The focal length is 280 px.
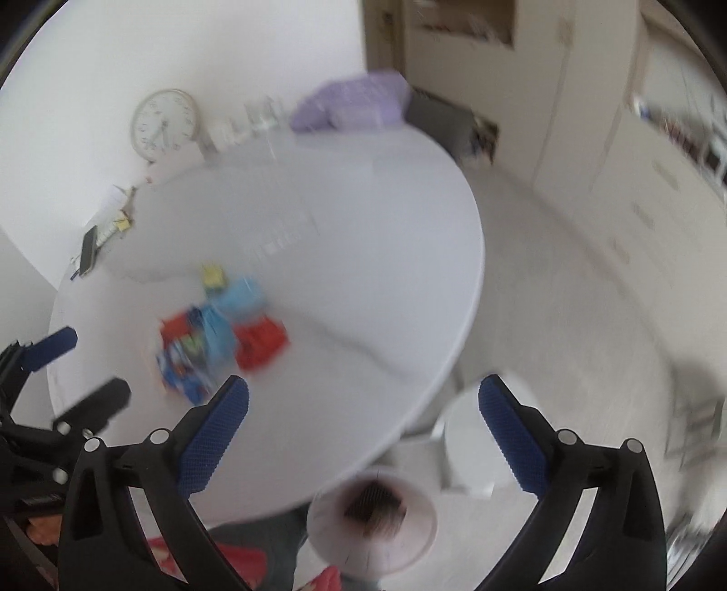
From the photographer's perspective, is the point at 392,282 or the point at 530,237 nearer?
the point at 392,282

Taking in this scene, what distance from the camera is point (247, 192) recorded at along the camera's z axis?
577 mm

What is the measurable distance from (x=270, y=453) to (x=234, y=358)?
0.475 feet

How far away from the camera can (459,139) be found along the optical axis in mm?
594

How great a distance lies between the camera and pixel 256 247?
47.6cm

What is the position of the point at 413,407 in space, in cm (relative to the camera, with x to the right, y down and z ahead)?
(6.0, 13.0, 31.9)

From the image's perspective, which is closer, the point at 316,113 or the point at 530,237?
the point at 316,113

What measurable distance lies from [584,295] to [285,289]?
5.110 feet

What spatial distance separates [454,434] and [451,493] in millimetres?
492

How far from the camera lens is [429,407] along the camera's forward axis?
101.7cm

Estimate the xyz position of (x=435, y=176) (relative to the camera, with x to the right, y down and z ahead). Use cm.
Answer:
(15.5, -26.8, 55.3)

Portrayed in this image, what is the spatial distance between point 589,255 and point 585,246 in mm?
76

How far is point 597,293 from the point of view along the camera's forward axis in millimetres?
1199

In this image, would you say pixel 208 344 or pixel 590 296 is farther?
pixel 590 296

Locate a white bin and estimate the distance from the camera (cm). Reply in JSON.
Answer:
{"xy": [373, 518], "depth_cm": 54.2}

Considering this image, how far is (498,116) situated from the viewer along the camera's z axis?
60.17 inches

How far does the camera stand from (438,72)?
175.6cm

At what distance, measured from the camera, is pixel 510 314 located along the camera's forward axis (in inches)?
47.01
